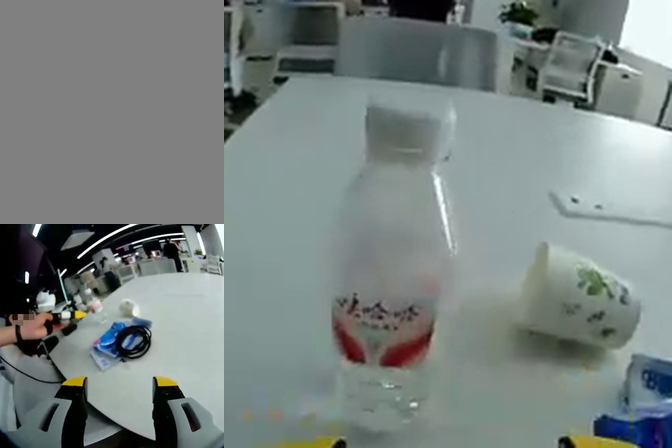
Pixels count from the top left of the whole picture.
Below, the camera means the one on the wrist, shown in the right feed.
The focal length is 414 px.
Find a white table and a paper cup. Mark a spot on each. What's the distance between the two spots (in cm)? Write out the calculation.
White table: at (256, 245), depth ≈ 33.1 cm
Paper cup: at (581, 298), depth ≈ 26.5 cm
Difference in the image plane ≈ 25.9 cm
Depth difference = 33.1 − 26.5 = 6.6 cm
Total distance = √(difference in the image plane² + depth difference²) = √(25.9² + 6.6²) = 26.7 cm
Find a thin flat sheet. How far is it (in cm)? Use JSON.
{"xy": [632, 211], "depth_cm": 51.5}
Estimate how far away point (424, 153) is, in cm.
13.5
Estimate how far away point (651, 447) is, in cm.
20.4
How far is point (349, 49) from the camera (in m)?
0.918
